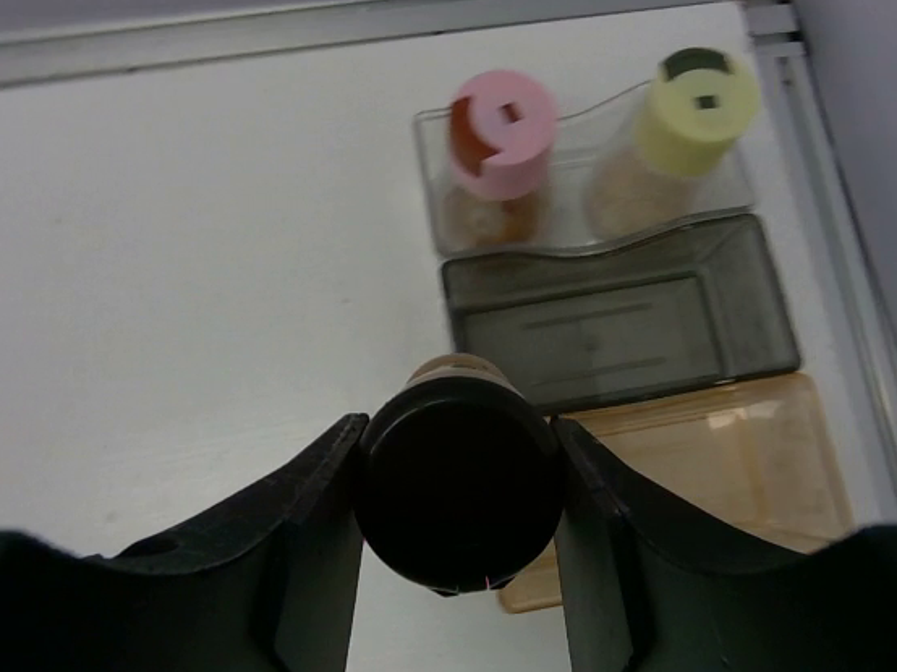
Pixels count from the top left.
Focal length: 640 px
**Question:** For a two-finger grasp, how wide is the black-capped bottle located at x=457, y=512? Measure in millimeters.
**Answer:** 40mm

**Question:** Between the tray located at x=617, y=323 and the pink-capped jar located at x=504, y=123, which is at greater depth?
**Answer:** The tray

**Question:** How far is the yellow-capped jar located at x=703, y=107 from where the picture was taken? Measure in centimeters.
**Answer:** 26.8cm

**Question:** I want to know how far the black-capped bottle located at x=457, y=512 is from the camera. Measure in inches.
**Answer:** 4.6in

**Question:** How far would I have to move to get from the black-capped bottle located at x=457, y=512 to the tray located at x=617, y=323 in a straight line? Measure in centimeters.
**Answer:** 26.4cm

